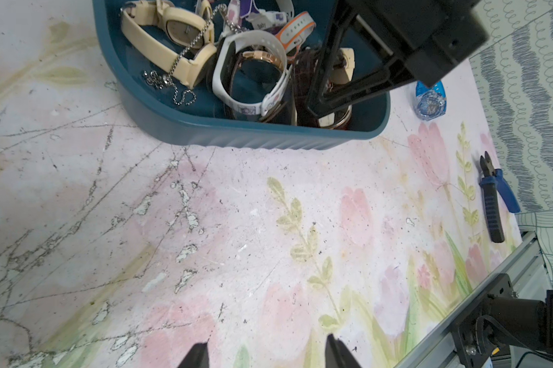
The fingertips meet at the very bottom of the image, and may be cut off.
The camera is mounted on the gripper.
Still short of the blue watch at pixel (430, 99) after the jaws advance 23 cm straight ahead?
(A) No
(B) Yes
(B)
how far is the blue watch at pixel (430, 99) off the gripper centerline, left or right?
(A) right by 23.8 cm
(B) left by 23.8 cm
(A)
